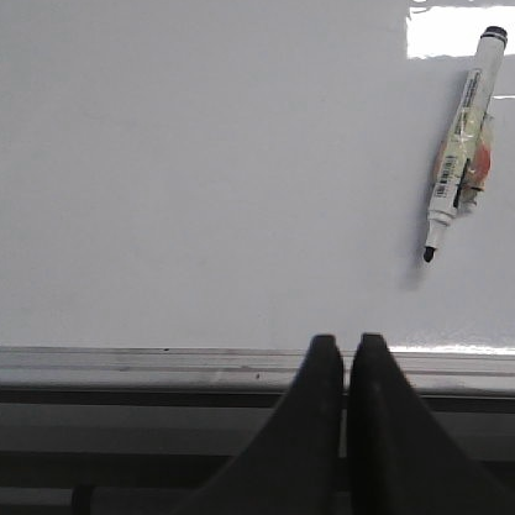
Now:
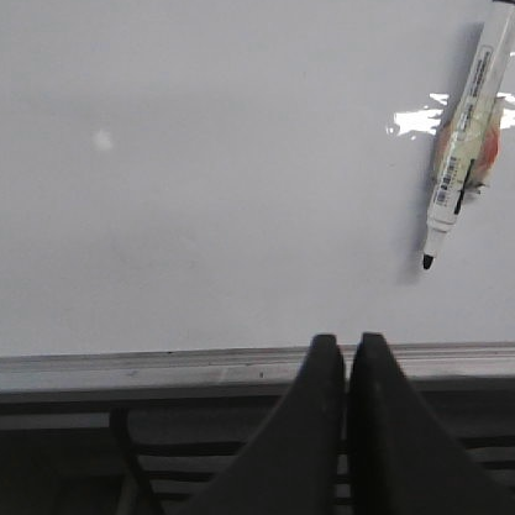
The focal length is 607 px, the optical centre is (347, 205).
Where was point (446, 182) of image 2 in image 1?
[445, 177]
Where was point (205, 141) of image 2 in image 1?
[229, 150]
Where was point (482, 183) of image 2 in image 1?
[477, 188]
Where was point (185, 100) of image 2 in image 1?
[216, 116]
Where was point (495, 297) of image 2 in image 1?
[495, 307]
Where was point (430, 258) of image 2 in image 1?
[431, 250]
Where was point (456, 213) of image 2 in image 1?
[454, 206]
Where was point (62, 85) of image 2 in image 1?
[112, 98]
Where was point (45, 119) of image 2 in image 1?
[90, 124]
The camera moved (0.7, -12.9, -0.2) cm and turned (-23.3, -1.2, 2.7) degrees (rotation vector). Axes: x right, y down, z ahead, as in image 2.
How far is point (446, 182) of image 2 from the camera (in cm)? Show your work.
Match in image 1: (445, 177)
Lens distortion: small
Corrected for the turn = (445, 177) rotated by (23.3, 1.2, -2.7) degrees = (462, -97)
Parallax in y = -97 − 182 = -279 px
Pixels from centre = -97 − 205 = -302 px
Depth = (focal length × move down − pixels from centre × move ahead) ÷ parallax = (607 × (-12.9) − (-302) × (-0.2)) ÷ (-279) = (-7830.3 − 60.4) ÷ (-279) = -7890.7 ÷ (-279) = 28.3 cm
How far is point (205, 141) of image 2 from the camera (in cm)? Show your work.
Match in image 1: (229, 150)
Lens distortion: small
Corrected for the turn = (229, 150) rotated by (23.3, 1.2, -2.7) degrees = (219, -117)
Parallax in y = -117 − 141 = -258 px
Pixels from centre = -117 − 205 = -322 px
Depth = (focal length × move down − pixels from centre × move ahead) ÷ parallax = (607 × (-12.9) − (-322) × (-0.2)) ÷ (-258) = (-7830.3 − 64.4) ÷ (-258) = -7894.7 ÷ (-258) = 30.6 cm
